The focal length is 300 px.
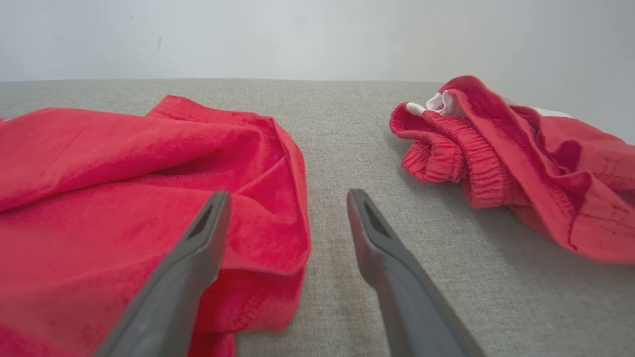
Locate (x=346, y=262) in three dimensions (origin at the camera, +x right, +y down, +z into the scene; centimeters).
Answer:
(1.4, 4.1, 14.3)

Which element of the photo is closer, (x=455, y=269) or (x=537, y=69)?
(x=455, y=269)

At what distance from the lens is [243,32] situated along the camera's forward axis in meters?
0.46

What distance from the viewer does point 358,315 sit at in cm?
12.4

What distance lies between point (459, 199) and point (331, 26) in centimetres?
38.8

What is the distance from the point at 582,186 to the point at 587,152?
0.02 meters

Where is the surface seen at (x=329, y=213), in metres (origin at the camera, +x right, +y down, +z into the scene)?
(0.007, 0.020, 0.166)

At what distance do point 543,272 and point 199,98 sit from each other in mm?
286

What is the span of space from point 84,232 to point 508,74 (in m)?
0.66

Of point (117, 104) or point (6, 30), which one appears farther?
point (6, 30)

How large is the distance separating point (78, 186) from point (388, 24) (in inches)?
19.04

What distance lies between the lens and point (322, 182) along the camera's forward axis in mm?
186

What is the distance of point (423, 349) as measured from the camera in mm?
61

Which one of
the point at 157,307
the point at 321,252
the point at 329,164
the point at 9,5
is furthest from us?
the point at 9,5

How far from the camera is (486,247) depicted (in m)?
0.16

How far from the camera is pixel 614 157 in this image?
0.14m

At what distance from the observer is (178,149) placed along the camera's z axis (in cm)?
15.6

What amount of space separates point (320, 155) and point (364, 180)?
0.124 ft

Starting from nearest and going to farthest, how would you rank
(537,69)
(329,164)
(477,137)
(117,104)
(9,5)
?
(477,137), (329,164), (117,104), (9,5), (537,69)

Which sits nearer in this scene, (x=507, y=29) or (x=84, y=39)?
(x=84, y=39)

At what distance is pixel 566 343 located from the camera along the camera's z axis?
0.12 m

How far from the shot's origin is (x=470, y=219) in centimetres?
17.6

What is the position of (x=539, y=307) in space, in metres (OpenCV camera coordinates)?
(0.104, 0.060, 0.137)
